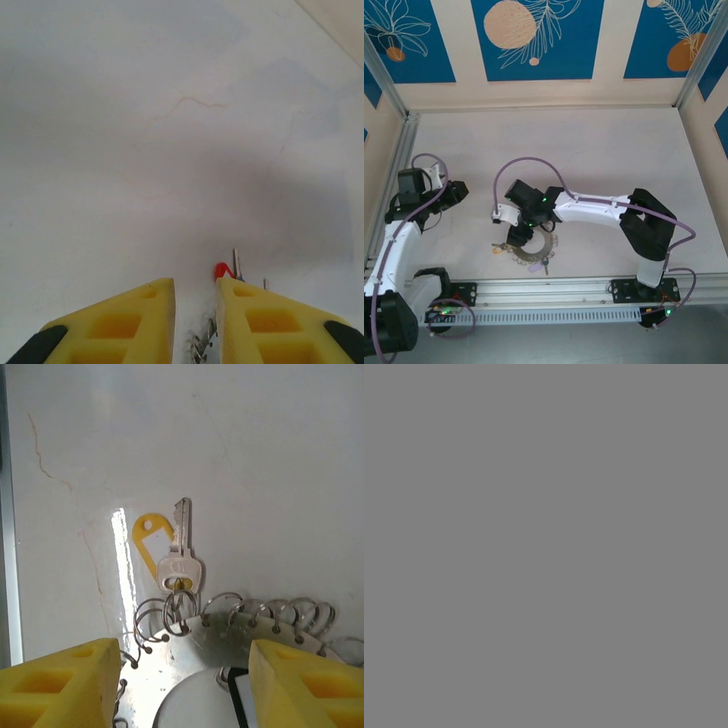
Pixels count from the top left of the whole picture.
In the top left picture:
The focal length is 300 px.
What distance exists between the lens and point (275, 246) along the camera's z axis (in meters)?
0.375

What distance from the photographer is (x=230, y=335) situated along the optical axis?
0.062 metres

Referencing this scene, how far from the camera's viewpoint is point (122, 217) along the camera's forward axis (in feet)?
0.807

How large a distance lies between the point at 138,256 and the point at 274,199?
0.707 ft

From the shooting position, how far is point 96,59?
254 millimetres

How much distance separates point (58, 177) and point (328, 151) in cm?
47.4

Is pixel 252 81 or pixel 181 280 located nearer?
pixel 181 280

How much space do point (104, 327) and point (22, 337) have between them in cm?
15.4

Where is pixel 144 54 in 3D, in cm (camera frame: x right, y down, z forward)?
(-3.6, -12.4, 28.9)

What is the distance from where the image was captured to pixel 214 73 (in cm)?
35.4

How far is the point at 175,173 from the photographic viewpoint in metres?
0.289

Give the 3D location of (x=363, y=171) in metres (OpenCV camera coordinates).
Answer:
(0.388, -0.022, 0.624)

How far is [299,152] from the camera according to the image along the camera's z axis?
45.7cm

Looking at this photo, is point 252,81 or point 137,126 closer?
point 137,126

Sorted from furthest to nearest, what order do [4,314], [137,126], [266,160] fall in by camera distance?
1. [266,160]
2. [137,126]
3. [4,314]

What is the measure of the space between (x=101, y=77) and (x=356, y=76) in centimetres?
68.5

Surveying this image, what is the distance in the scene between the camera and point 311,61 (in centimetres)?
54.4
